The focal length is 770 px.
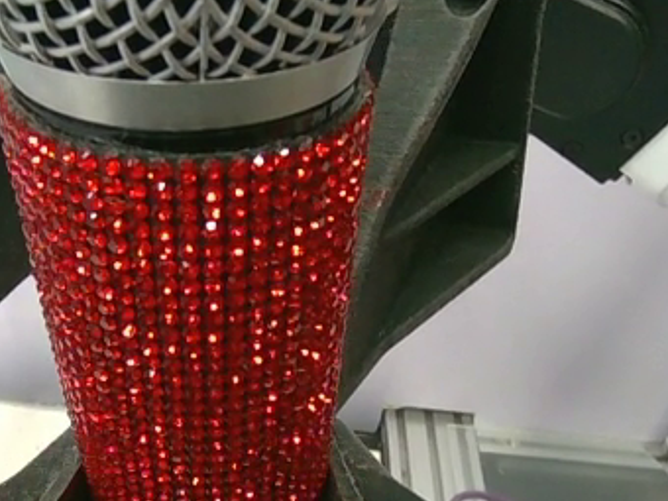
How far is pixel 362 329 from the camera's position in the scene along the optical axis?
13.8 cm

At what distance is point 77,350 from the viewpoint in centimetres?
8.6

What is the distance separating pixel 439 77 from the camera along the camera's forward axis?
0.451 ft

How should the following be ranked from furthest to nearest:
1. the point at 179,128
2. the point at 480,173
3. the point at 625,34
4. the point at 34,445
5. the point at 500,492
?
the point at 500,492 → the point at 34,445 → the point at 625,34 → the point at 480,173 → the point at 179,128

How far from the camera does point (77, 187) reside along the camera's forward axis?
0.071 m

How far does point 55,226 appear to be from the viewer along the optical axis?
0.247 ft

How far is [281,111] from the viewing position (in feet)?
0.233

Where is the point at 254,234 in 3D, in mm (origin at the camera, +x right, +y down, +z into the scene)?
(-8, -1, 75)

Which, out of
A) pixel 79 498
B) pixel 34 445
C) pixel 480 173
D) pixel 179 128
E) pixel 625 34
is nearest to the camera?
pixel 179 128

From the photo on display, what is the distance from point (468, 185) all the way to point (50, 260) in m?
0.100

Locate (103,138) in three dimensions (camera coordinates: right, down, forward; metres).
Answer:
(-0.021, -0.010, 0.069)

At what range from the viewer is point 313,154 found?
7.3cm

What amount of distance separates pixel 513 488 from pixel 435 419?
0.101m

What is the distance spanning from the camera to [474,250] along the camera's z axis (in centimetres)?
17.5

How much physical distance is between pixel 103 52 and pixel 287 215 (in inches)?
0.89

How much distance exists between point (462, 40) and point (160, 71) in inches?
3.33

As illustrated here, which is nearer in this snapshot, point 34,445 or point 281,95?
point 281,95

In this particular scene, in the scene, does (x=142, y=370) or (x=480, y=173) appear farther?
(x=480, y=173)

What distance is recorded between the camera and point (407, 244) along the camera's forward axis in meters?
0.161

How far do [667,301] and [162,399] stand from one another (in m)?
0.684

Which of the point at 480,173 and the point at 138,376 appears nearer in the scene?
the point at 138,376

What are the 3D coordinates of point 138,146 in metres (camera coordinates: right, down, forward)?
(-0.018, -0.009, 0.069)

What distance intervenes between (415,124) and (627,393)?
70.2 centimetres
